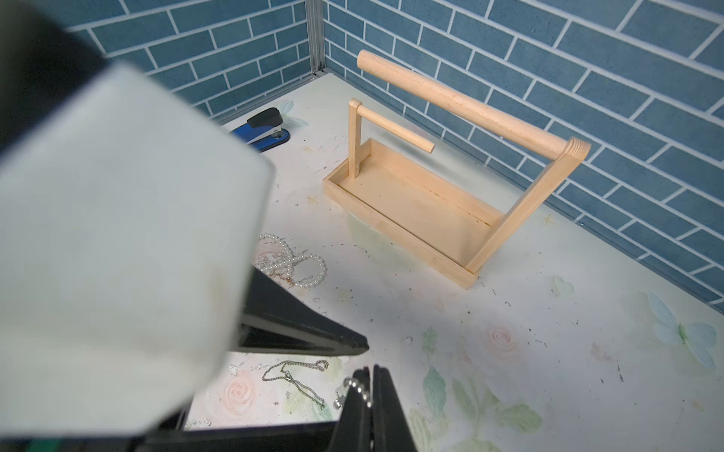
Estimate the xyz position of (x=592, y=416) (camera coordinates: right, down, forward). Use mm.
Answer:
(309, 231, 344)

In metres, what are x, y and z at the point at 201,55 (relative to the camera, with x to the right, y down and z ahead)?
(-0.350, -0.356, 0.541)

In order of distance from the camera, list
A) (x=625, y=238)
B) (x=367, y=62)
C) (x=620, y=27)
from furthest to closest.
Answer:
(x=625, y=238) → (x=620, y=27) → (x=367, y=62)

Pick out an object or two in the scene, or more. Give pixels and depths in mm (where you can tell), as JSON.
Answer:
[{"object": "long top bar", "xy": [463, 105], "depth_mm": 248}, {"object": "pearl string", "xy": [293, 261]}, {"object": "thin chain", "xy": [292, 376]}]

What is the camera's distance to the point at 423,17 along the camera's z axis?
51.5 cm

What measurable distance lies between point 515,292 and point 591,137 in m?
0.292

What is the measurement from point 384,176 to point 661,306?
53.9cm

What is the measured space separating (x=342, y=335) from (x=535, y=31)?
551mm

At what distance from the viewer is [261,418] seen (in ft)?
1.004

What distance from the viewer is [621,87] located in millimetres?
389

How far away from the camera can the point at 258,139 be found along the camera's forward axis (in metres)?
0.524

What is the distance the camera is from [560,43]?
1.338 feet

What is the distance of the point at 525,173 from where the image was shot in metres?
0.562

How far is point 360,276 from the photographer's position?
0.413m

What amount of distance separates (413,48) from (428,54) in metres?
0.039

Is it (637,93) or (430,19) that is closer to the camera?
(637,93)

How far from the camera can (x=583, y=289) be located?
44.4 centimetres

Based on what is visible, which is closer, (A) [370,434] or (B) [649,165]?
(A) [370,434]
